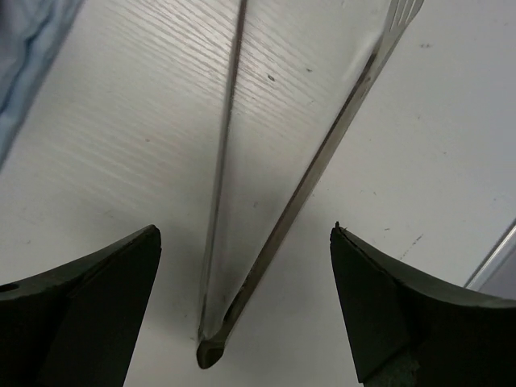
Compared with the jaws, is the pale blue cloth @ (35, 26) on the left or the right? From the hand's current position, the pale blue cloth @ (35, 26) is to the left.
